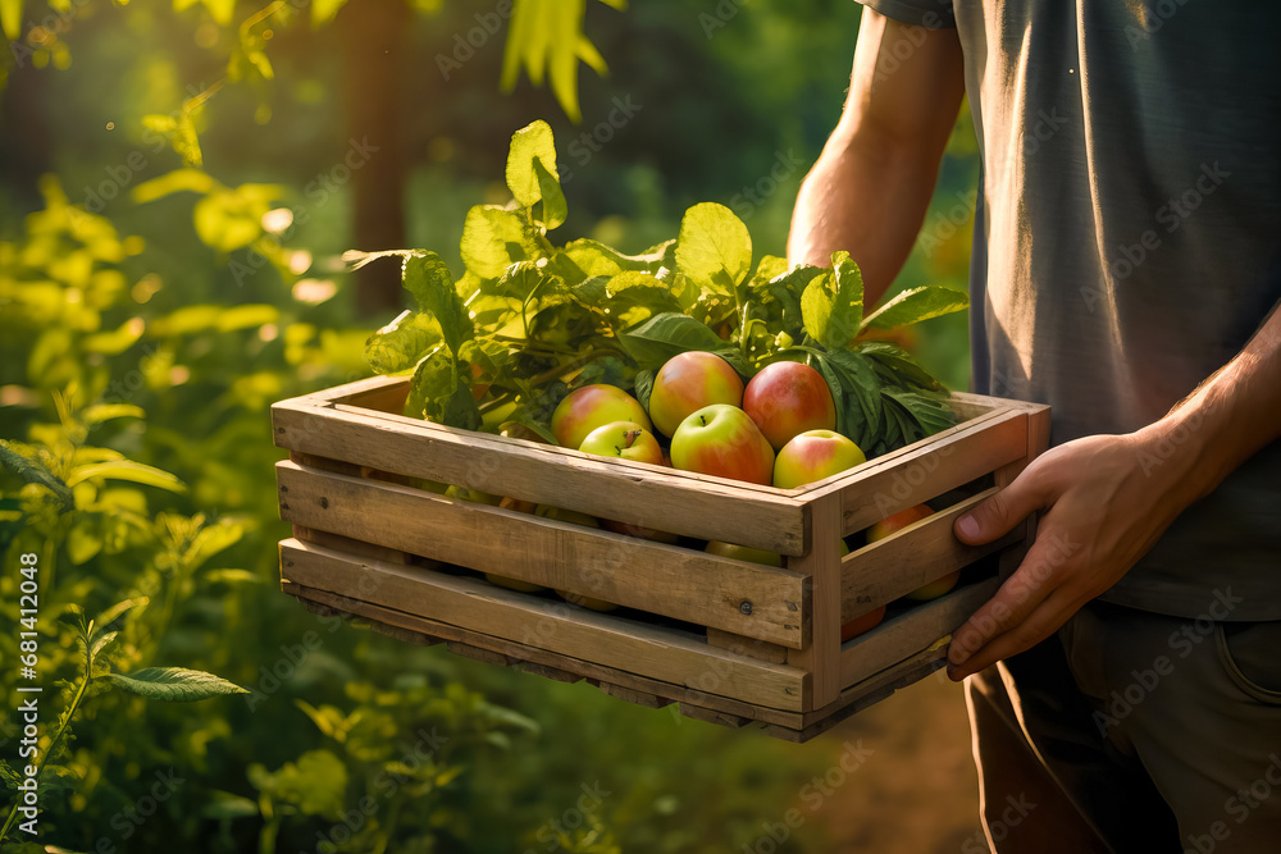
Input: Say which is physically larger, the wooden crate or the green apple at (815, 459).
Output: wooden crate
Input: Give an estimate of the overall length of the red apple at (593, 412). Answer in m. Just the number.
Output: 0.07
